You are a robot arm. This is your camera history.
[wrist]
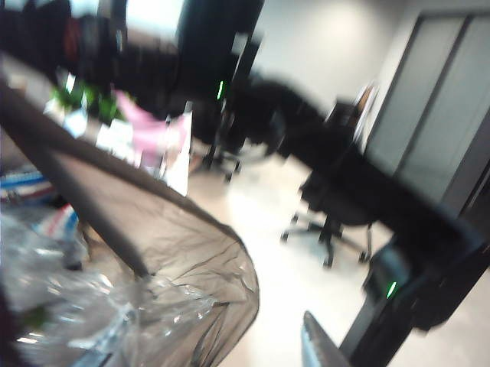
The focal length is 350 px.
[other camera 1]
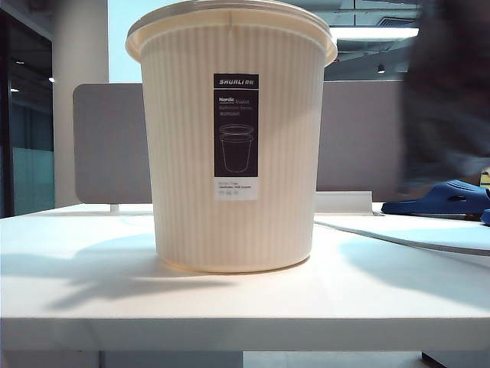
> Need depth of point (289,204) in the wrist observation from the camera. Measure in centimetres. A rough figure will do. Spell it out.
Three hundred thirty-eight centimetres
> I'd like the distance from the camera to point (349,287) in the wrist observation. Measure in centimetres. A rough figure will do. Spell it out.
Two hundred thirty-four centimetres
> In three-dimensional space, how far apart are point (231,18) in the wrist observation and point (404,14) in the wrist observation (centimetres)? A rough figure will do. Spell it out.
Five hundred thirty-eight centimetres
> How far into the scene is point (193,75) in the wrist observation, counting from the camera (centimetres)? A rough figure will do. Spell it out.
Twenty-seven centimetres
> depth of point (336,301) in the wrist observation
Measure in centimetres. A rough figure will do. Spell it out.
Two hundred seventeen centimetres
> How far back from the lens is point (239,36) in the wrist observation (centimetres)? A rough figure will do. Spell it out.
Twenty-seven centimetres
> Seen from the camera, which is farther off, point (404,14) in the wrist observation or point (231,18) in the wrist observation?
Point (404,14) in the wrist observation
